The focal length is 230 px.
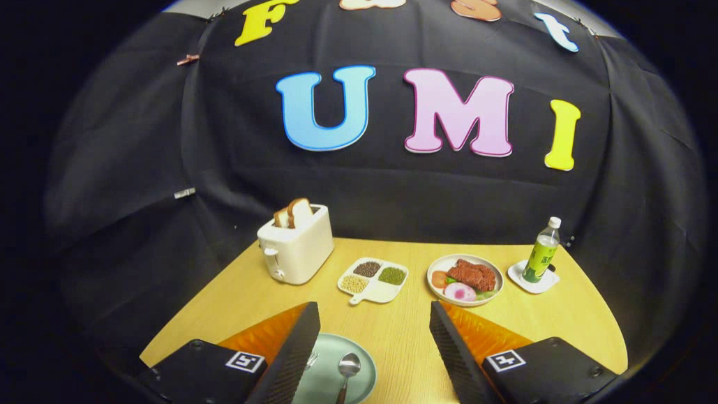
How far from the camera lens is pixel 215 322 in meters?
0.40

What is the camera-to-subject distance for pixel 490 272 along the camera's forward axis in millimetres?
503

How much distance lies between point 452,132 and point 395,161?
0.21 m

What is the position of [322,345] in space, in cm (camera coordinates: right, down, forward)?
(-7.7, 31.1, 35.1)

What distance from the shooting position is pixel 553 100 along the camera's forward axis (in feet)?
1.67

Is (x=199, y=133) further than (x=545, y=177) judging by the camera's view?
Yes

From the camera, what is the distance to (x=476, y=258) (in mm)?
567

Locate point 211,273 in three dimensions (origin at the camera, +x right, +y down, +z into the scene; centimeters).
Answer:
(-71.1, 37.0, 87.3)

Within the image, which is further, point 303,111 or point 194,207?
point 194,207

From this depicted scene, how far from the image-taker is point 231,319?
41.6cm

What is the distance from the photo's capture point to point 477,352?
0.07 metres

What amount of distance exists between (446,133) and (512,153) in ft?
0.81

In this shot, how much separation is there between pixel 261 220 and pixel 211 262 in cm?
36.5

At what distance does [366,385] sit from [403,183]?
658 mm

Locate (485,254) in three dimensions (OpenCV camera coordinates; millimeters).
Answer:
(405, 189, 634)

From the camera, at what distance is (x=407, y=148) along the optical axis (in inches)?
27.51

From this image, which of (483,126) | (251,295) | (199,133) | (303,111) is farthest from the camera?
(199,133)

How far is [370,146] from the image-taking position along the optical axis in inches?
28.27

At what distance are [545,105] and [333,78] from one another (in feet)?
2.43

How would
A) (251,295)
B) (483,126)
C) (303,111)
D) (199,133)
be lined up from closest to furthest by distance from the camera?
(251,295) < (483,126) < (303,111) < (199,133)

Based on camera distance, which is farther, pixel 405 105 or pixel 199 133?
pixel 199 133

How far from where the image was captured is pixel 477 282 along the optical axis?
45.9 centimetres

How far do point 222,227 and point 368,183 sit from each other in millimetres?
723
